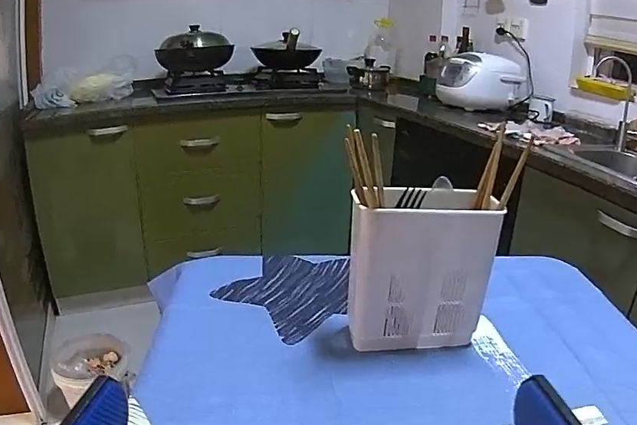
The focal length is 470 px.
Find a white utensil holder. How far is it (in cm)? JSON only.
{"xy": [421, 268], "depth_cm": 43.7}
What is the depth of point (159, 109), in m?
1.52
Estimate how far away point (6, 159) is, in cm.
122.2
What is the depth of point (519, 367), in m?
0.46
